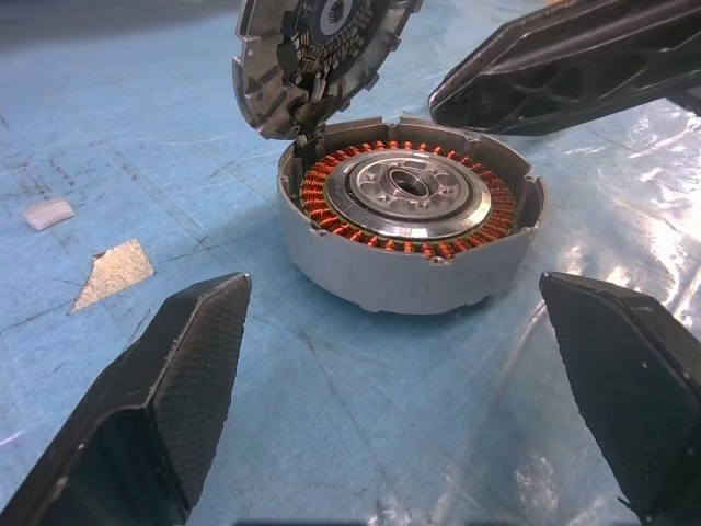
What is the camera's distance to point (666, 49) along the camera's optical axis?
9.7 cm

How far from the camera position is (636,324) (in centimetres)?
6.9

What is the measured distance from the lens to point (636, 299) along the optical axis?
75mm

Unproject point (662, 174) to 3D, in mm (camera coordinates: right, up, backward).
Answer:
(166, 47, -227)

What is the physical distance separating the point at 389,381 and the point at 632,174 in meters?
0.188

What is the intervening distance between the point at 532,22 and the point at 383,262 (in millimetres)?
74

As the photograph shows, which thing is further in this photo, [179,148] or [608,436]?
[179,148]

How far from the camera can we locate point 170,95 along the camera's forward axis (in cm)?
27.5

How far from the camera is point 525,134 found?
0.123 meters

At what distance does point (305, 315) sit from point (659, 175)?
207 mm

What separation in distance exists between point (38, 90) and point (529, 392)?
326 mm

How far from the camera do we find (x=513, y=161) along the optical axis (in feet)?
0.539

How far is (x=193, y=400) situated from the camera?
72 millimetres

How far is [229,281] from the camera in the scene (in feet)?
0.301

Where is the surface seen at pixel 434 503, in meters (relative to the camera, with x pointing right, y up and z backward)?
(0.020, -0.057, -0.103)

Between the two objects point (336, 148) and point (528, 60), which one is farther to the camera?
point (336, 148)

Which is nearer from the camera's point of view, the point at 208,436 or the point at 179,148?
the point at 208,436

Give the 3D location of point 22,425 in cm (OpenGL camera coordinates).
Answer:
(-8.6, -4.2, -11.2)

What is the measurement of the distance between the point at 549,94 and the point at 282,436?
111 millimetres

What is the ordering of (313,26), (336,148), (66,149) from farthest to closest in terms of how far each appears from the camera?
(66,149) > (336,148) > (313,26)

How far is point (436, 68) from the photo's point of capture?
341 millimetres

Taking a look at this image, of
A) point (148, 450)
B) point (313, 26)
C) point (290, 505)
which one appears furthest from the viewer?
point (313, 26)

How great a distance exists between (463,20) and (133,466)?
525 millimetres
